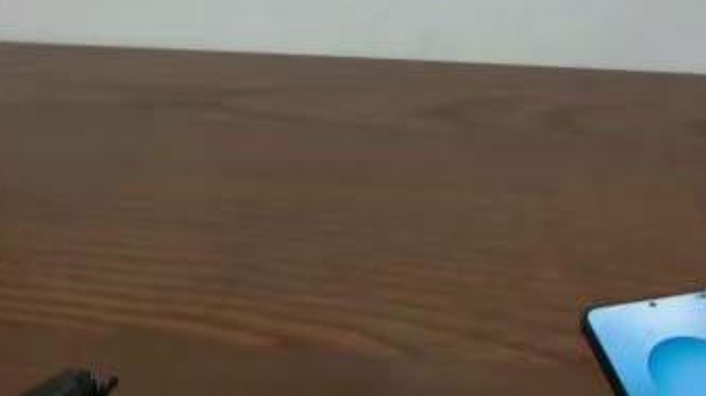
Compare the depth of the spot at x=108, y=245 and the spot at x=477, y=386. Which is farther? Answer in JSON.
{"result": "spot at x=108, y=245"}
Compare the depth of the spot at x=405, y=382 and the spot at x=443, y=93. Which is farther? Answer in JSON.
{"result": "spot at x=443, y=93"}
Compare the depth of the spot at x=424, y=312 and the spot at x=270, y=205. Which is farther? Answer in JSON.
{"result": "spot at x=270, y=205"}
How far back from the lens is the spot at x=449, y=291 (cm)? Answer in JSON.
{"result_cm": 36}
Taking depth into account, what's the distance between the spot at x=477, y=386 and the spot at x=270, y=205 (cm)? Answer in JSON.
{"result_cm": 18}
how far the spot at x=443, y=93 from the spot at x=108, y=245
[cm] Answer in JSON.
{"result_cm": 28}
